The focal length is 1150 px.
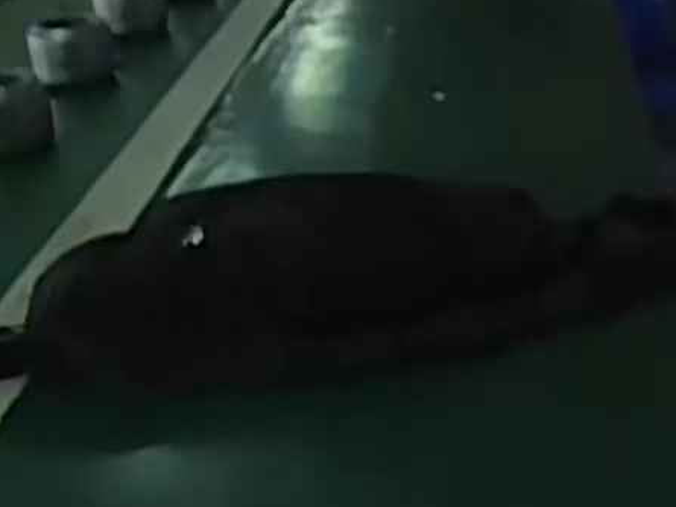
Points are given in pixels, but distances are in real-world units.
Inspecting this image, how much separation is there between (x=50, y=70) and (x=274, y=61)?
0.216 metres

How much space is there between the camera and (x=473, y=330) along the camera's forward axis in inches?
23.43

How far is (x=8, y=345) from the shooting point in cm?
59.6

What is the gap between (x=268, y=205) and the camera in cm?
67.2

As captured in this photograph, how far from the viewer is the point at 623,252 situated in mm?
667

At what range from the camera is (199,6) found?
148.2 cm

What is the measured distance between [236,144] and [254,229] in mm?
281

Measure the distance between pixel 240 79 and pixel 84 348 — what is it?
507 millimetres

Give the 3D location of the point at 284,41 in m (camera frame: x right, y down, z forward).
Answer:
(-0.054, -0.215, 1.169)

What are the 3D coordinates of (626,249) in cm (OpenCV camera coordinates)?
(16.9, -0.2, 67.1)

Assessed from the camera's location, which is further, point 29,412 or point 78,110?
point 78,110

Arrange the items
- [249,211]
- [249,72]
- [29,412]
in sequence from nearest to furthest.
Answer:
[29,412], [249,211], [249,72]

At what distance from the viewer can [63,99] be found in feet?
3.782

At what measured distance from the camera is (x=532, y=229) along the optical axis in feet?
2.083

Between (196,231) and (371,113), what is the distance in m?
0.383

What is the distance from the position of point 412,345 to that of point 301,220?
108 mm

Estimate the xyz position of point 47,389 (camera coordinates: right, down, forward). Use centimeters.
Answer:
(-14.8, 6.9, 59.5)

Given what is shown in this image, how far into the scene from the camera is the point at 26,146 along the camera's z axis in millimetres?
955

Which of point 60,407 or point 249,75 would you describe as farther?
point 249,75

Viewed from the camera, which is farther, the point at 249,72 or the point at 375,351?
the point at 249,72

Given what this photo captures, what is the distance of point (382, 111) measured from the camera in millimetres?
1022

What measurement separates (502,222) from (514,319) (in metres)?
0.063

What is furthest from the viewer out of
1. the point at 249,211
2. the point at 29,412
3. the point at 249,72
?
the point at 249,72
